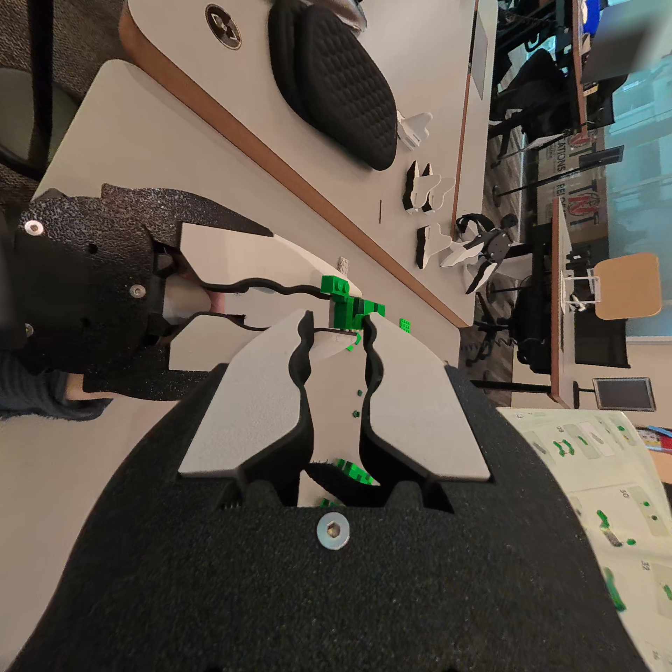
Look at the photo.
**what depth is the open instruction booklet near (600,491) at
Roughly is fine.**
Roughly 38 cm.

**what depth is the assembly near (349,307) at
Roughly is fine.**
Roughly 14 cm.

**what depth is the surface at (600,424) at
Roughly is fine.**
Roughly 43 cm.

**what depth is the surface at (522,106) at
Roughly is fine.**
Roughly 263 cm.

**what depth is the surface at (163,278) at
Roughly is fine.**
Roughly 13 cm.

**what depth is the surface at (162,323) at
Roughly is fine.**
Roughly 13 cm.

